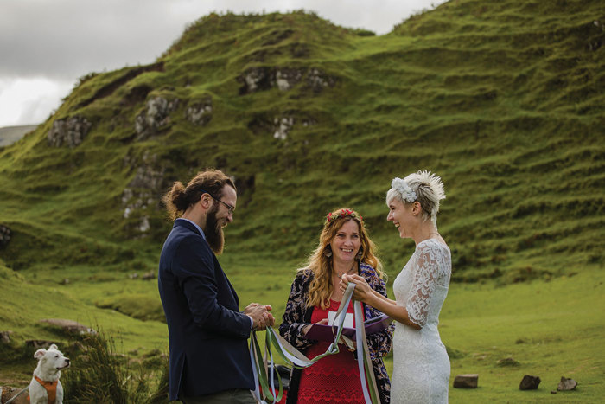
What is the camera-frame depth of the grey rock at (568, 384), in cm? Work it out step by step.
Edges: (557, 384), (578, 384)
Actual size across the view ≈ 37.1 cm
Size in the image = 578 − 557 = 21 px
Focal length ≈ 540 px
Depth = focal length × actual size / size in the image = 540 × 37.1 / 21 = 954.0 cm
